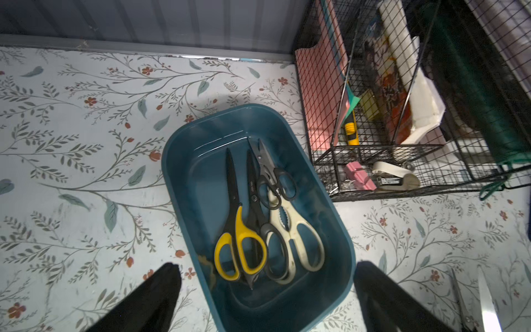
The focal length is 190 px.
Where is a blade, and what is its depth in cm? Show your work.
Pixel: (231, 173)
Opposite edges: (227, 148), (234, 204)
Apparent span = sqrt((234 - 227)**2 + (204 - 148)**2) = 56 px
Physical span ~ 8.4 cm
Depth = focal length * physical span / apparent span = 190 * 8.4 / 56 = 28.5 cm
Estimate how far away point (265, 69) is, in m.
0.36
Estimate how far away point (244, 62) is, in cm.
36.0
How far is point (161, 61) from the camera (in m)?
0.33
